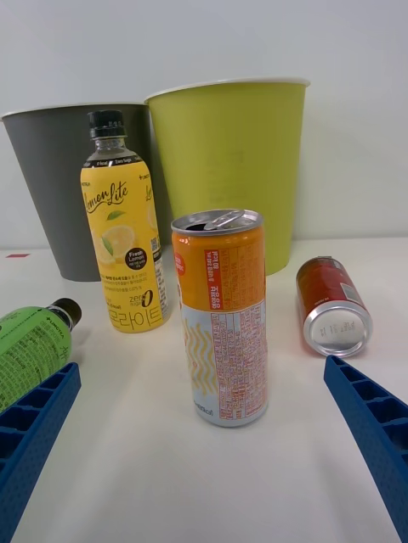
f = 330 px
- width of the yellow-labelled bottle at (118, 195) in scene: 59 mm
- width of the red can in scene: 49 mm
- physical length of the yellow-labelled bottle at (118, 195): 203 mm
